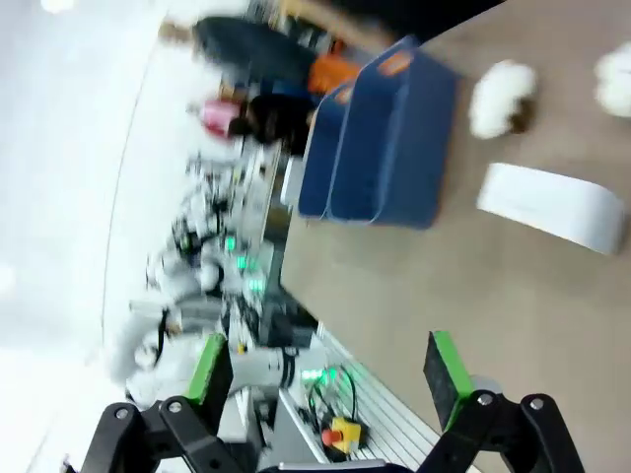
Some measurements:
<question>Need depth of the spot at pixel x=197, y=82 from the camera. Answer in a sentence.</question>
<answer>Seen from the camera, the spot at pixel x=197, y=82 lies at a depth of 4.811 m.</answer>
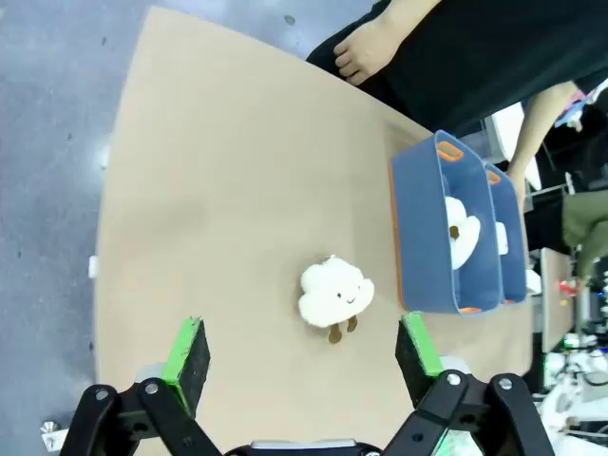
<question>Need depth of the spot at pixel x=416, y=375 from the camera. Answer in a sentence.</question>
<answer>Seen from the camera, the spot at pixel x=416, y=375 lies at a depth of 0.117 m.</answer>
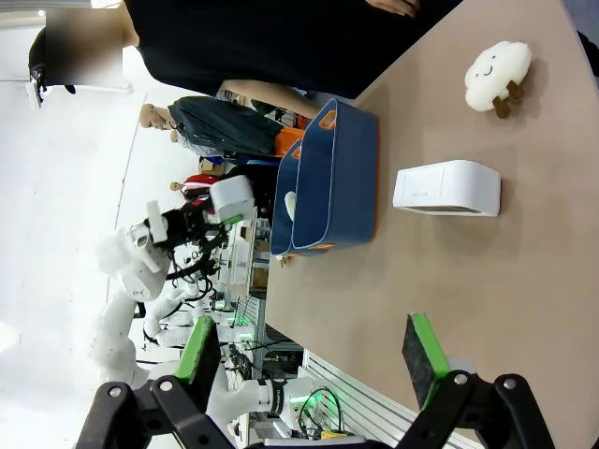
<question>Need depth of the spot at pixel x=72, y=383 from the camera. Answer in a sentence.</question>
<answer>Seen from the camera, the spot at pixel x=72, y=383 lies at a depth of 3.981 m.</answer>
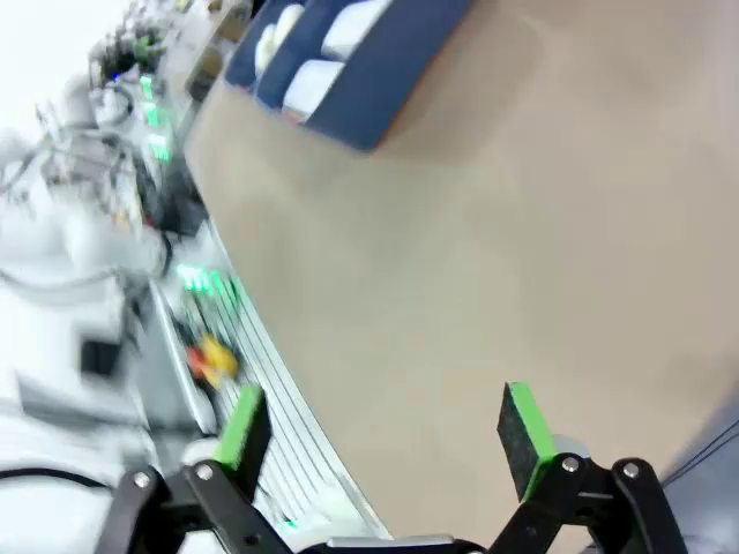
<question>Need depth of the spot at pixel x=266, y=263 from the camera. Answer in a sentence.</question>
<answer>Seen from the camera, the spot at pixel x=266, y=263 lies at a depth of 0.596 m.</answer>
